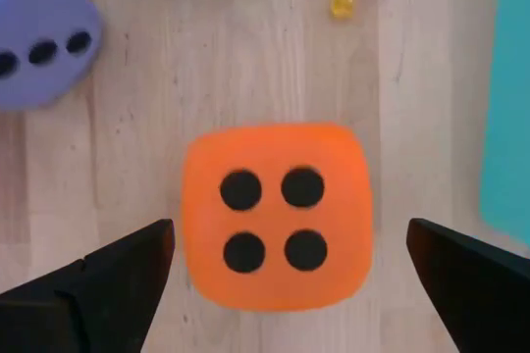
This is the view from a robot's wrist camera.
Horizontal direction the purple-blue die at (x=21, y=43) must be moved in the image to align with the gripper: right.
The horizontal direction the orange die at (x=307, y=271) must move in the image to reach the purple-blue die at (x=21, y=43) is left.
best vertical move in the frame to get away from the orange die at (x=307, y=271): up
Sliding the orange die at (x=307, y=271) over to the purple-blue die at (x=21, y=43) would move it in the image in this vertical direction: up.
